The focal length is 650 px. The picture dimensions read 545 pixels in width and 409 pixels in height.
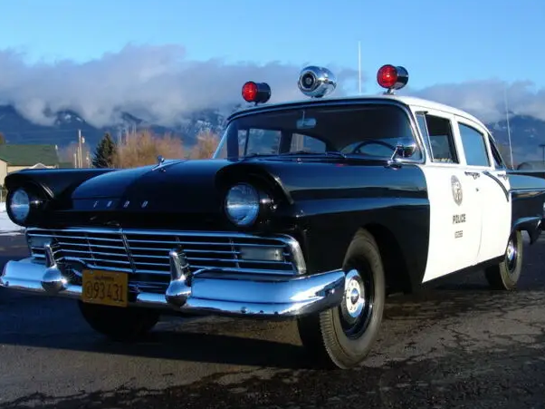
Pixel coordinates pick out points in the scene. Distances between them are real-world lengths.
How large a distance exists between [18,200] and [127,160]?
48.4 meters

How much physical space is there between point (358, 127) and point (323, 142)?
28 cm

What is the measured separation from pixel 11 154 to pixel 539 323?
67.9 metres

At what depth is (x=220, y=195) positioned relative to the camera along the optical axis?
3482mm

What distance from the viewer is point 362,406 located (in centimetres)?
332

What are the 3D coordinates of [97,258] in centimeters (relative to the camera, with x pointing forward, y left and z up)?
(398, 106, -32)

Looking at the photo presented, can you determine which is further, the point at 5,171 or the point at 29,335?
the point at 5,171

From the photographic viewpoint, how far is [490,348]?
174 inches

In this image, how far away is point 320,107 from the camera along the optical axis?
5.07 m

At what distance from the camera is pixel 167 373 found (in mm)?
3978

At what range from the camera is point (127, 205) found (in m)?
3.76

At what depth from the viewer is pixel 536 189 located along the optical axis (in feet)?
23.3

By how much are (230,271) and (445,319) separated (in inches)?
102

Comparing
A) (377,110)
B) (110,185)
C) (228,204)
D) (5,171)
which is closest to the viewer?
(228,204)

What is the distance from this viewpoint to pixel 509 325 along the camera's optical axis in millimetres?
5145

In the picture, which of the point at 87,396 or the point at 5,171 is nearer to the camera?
the point at 87,396

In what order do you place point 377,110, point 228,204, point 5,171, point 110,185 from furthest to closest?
point 5,171, point 377,110, point 110,185, point 228,204

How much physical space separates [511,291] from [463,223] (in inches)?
77.9

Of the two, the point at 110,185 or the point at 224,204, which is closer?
the point at 224,204

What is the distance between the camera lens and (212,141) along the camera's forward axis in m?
31.2

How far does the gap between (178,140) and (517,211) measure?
5705 centimetres

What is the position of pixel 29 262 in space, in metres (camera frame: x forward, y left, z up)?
(4.28, 1.59, -0.38)

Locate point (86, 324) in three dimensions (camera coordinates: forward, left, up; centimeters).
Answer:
(546, 155, -100)
